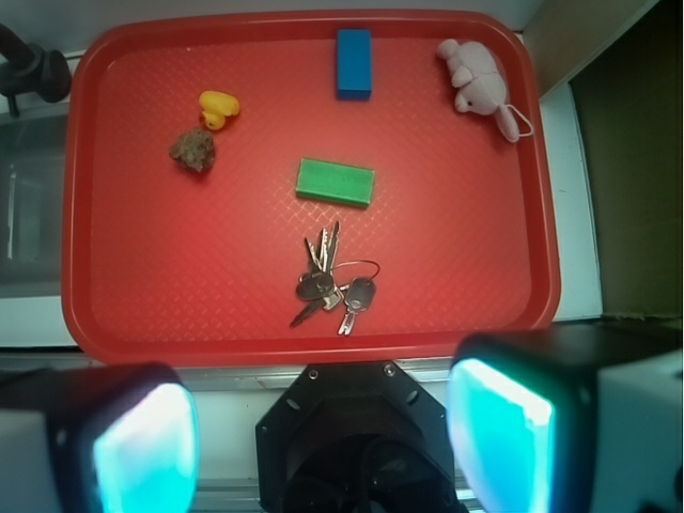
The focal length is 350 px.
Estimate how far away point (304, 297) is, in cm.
28.6
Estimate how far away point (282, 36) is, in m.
0.309
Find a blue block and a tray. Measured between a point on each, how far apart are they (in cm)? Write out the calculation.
Blue block: pixel (353, 63), depth ≈ 29.8 cm
Tray: pixel (108, 322), depth ≈ 28.3 cm
Difference in the image plane ≈ 30.0 cm
Depth difference = 29.8 - 28.3 = 1.5 cm
Straight-line distance = sqrt(difference in the image plane^2 + depth difference^2) = sqrt(30.0^2 + 1.5^2) = 30.0 cm
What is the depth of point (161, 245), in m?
0.291
